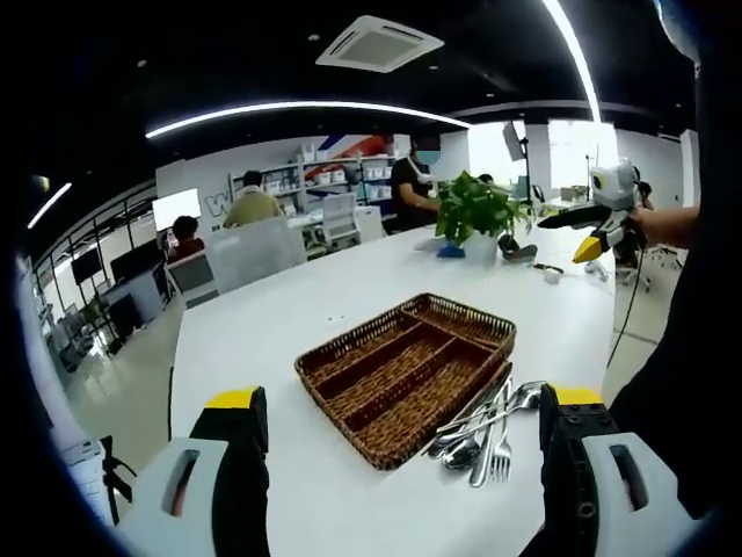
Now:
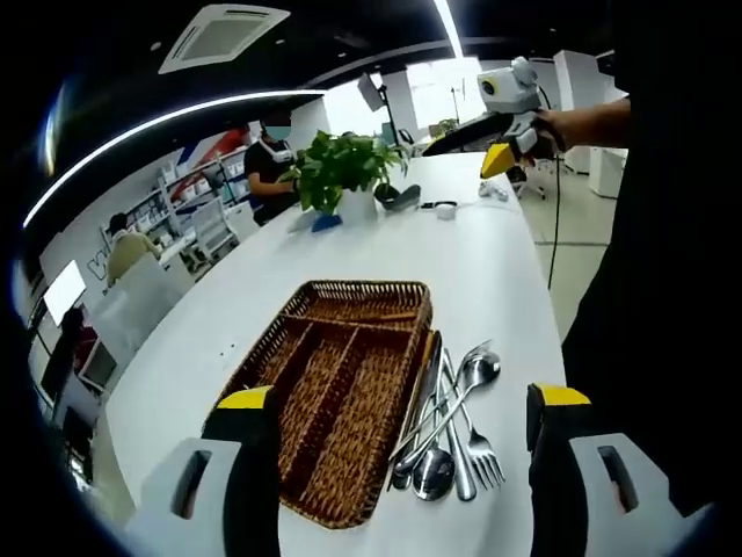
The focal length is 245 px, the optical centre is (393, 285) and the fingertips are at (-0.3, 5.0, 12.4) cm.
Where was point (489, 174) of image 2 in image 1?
[581, 260]
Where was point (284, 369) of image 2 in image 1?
[383, 347]
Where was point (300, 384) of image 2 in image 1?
[393, 362]
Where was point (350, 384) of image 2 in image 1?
[432, 375]
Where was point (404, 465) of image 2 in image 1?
[444, 440]
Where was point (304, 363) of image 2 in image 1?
[401, 349]
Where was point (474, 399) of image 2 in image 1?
[517, 417]
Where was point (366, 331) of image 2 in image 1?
[460, 342]
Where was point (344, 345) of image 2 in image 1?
[438, 347]
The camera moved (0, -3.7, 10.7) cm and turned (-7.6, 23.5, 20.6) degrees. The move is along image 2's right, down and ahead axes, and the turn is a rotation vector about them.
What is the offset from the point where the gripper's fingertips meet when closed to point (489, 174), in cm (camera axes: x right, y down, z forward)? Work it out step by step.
Same point in image 1: (581, 260)
Lens distortion: too large to triangulate
Depth by eye: about 20.9 cm
Right of the camera: about 9.4 cm
Down from the camera: about -10.9 cm
From the fingertips = (right, down, depth) - fingertips = (9.4, -10.9, 20.9) - (-0.3, 5.0, 12.4) = (9.7, -15.9, 8.5) cm
Between the fingers? no
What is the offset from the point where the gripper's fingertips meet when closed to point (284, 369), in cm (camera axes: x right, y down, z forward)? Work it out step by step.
Same point in image 1: (383, 347)
Lens distortion: too large to triangulate
Depth by eye: about 30.6 cm
Right of the camera: about -15.4 cm
Down from the camera: about 11.8 cm
From the fingertips = (right, down, depth) - fingertips = (-15.4, 11.8, 30.6) - (-0.3, 5.0, 12.4) = (-15.1, 6.8, 18.2) cm
Between the fingers? no
